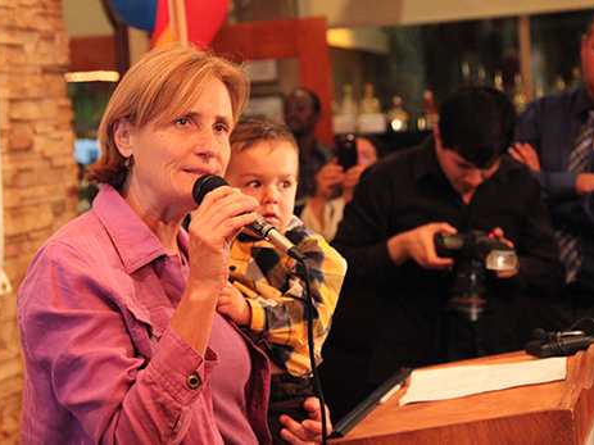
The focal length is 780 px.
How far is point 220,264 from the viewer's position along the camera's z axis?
49.7 inches

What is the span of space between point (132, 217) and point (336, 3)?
560 cm

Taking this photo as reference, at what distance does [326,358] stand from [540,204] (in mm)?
1061

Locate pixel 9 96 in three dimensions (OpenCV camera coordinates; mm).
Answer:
(-1012, -443, 2729)

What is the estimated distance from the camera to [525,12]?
244 inches

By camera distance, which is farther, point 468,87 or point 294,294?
point 468,87

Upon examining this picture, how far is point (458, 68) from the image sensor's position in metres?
6.76

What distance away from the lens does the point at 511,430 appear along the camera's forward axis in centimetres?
160

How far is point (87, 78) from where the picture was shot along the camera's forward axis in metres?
6.59

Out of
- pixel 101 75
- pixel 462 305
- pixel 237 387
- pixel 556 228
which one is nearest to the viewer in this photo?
pixel 237 387

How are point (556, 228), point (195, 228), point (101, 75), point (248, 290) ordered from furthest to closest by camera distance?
point (101, 75)
point (556, 228)
point (248, 290)
point (195, 228)

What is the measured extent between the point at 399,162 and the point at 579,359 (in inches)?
38.8

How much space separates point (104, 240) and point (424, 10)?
5.56 m

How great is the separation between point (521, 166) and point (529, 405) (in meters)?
1.30

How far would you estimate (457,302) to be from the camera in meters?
2.46

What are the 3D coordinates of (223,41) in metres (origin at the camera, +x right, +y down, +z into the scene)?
(-0.61, -1.51, 6.51)

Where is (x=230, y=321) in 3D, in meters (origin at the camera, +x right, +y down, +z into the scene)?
(-0.14, 0.21, 1.64)

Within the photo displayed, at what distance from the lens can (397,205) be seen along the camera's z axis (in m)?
2.67

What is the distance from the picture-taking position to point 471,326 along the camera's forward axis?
2537 millimetres

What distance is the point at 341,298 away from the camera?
10.7 ft

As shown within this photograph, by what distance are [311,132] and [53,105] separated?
2.49 meters

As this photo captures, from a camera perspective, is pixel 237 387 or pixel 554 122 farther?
pixel 554 122

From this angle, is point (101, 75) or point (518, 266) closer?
point (518, 266)
